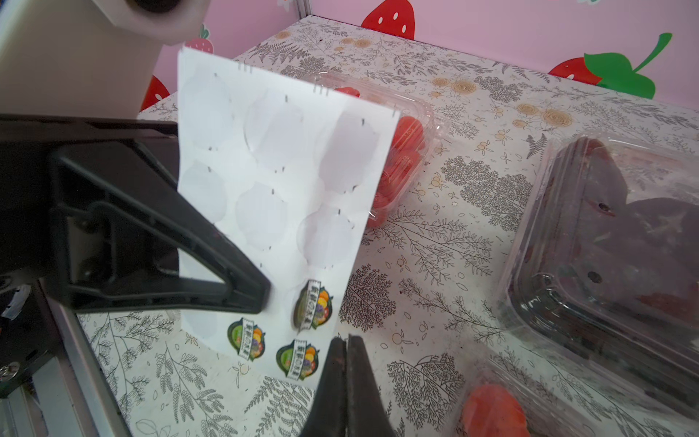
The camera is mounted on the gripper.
Question: Say the depth of pixel [510, 35].
Answer: 467 mm

Question: how far away is pixel [181, 101] from the camera in this shot
Answer: 81 mm

Question: In terms of distance from the camera, does pixel [399, 274] exceed pixel [313, 409]? Answer yes or no.
Answer: yes

Question: Is pixel [343, 357] in excess of 100 mm from the lens? Answer yes or no.
Answer: no

Question: Give me the range from the camera to pixel [85, 155].
Answer: 79 mm

